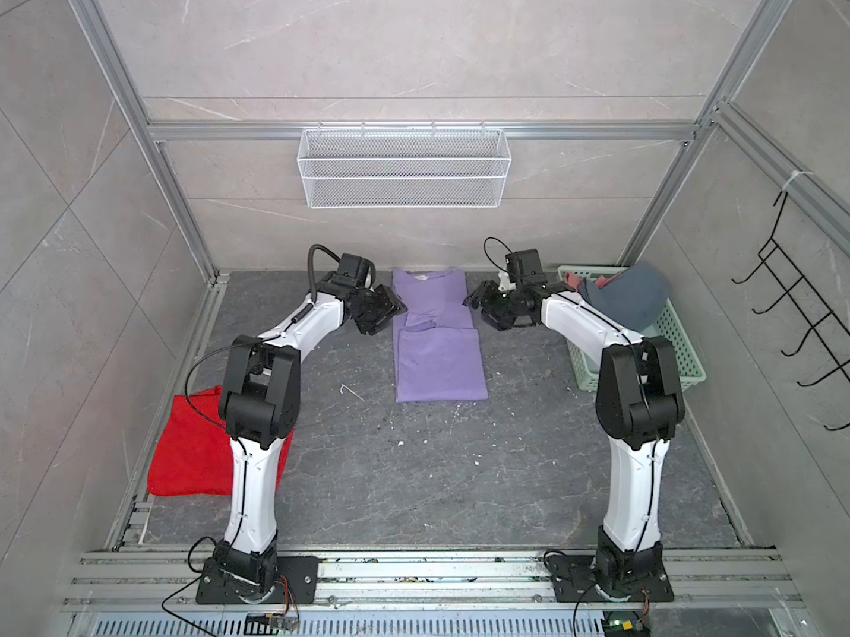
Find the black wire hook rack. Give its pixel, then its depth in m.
(822, 321), 0.689 m
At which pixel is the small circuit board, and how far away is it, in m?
(255, 623), 0.736 m
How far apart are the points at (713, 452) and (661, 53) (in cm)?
83.6
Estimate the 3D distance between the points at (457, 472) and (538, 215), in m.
0.671
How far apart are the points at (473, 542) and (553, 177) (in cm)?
82.0
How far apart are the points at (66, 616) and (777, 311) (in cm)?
134.6
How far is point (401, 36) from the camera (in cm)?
80.6
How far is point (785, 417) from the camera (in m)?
0.763
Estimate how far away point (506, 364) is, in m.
1.037
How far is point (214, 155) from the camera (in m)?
0.992
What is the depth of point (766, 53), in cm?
80.3
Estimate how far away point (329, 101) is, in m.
0.898
